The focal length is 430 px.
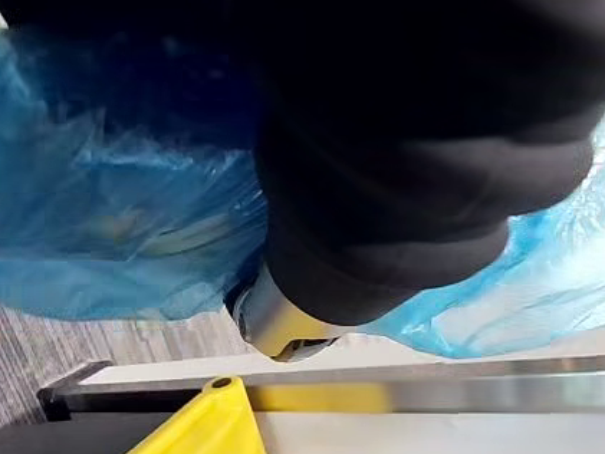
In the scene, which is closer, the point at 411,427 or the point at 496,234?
the point at 496,234

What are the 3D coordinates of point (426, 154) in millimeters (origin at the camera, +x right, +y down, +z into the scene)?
(18, -10, 66)

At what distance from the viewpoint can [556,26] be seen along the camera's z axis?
0.05 meters

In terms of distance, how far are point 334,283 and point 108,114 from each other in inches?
2.58

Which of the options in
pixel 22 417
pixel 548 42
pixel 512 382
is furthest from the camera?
pixel 22 417

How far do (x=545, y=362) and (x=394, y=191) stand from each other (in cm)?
31.0

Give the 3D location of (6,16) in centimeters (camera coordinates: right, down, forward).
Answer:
(-7.4, -5.2, 11.2)

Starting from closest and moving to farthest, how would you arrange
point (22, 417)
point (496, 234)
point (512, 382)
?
point (496, 234) → point (512, 382) → point (22, 417)

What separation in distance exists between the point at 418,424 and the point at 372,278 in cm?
33.2

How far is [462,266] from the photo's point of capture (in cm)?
8.6

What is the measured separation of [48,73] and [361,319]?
95 millimetres

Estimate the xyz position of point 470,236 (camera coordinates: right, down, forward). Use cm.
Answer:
(3.1, 0.2, 8.1)

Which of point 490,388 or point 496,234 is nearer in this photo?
point 496,234

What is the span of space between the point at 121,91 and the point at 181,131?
0.050ft

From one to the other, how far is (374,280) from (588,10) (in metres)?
0.05

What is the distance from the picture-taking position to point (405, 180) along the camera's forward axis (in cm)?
6.8

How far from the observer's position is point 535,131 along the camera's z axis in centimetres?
6.3

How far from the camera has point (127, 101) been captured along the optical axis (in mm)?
101

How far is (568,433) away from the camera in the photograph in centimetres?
31.2

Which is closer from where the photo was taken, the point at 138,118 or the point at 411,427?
the point at 138,118

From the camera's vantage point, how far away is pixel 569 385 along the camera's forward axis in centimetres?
30.4

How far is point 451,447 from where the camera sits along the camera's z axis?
0.36 m

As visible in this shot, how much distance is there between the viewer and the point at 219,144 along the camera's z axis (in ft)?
0.34
